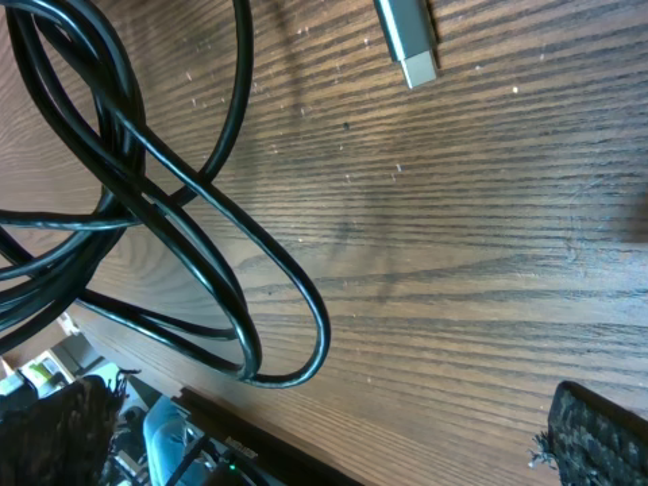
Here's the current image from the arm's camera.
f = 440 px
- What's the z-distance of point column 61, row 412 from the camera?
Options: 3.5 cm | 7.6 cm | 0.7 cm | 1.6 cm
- 7.6 cm
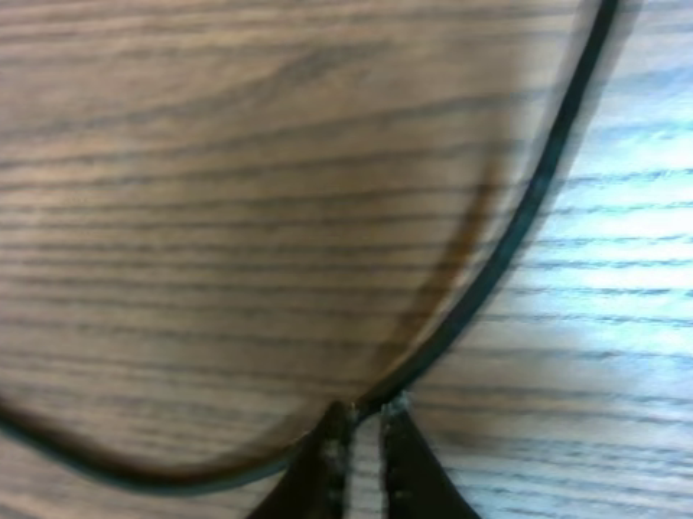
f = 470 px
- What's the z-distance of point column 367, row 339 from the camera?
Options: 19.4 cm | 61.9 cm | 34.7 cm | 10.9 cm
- 10.9 cm
